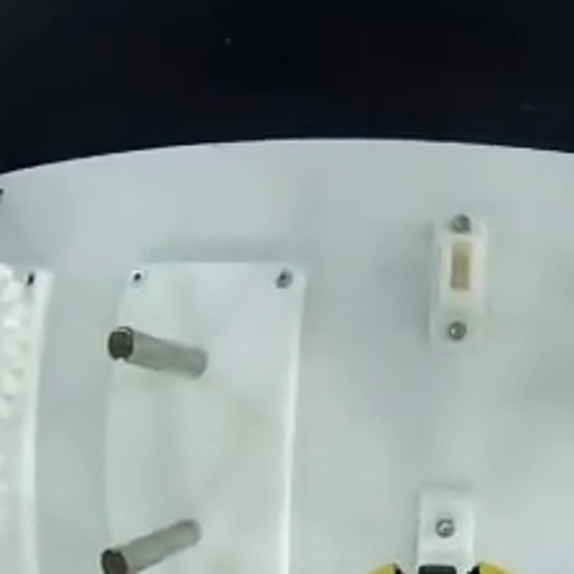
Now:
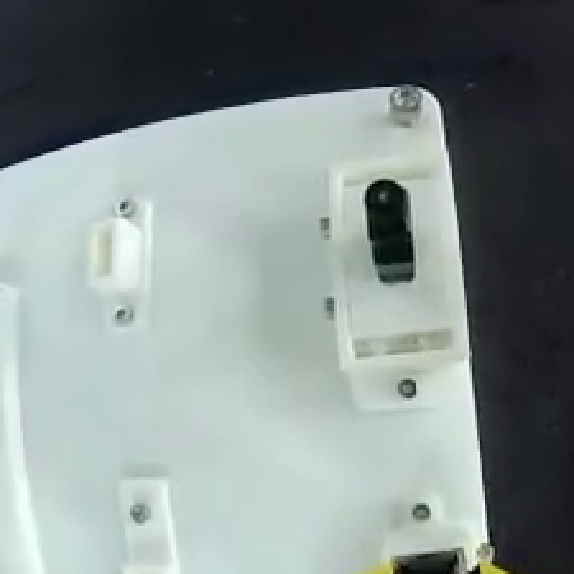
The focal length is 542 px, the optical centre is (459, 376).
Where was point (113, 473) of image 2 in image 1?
[412, 484]
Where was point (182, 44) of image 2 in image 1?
[492, 70]
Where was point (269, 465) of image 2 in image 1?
out of view
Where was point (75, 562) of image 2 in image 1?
[336, 567]
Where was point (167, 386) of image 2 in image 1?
[490, 407]
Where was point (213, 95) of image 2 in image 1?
[531, 133]
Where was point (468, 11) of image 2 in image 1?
out of view
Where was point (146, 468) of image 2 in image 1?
[452, 482]
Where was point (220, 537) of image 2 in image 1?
[518, 553]
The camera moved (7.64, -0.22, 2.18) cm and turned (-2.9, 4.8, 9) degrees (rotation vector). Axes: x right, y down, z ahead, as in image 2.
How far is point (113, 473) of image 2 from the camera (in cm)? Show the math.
Same point in image 1: (412, 484)
Lens distortion: too large to triangulate
Depth by eye ≈ 12.9 cm
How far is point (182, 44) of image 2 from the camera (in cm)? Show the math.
Same point in image 1: (492, 70)
Lens distortion: too large to triangulate
Depth by eye ≈ 14.4 cm
